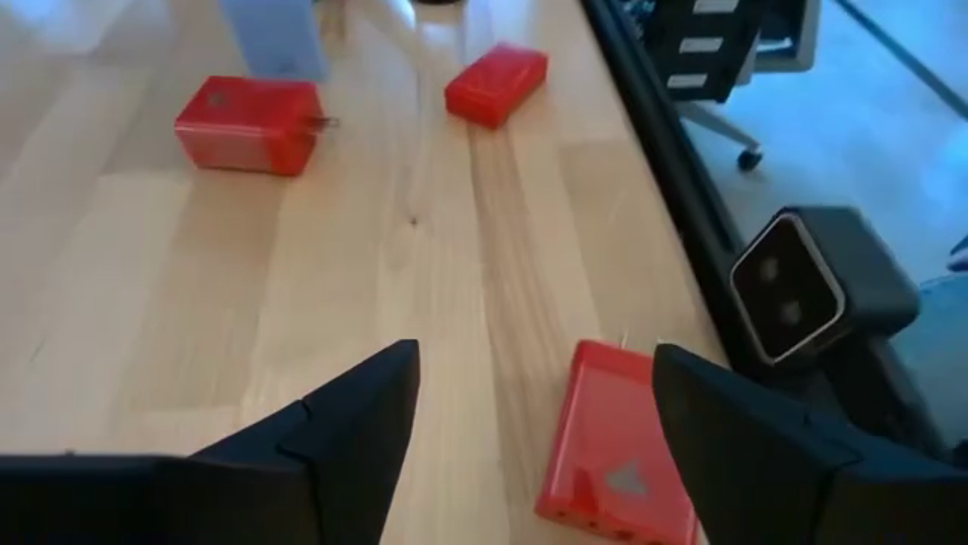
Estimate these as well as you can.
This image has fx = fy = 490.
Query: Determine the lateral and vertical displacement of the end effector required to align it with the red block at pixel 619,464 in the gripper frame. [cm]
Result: Right: 2.9 cm, down: 4.6 cm
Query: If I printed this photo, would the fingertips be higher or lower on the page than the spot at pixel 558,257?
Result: Lower
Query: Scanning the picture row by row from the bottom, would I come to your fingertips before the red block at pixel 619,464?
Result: No
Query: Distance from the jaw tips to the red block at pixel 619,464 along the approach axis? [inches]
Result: 0.8 in
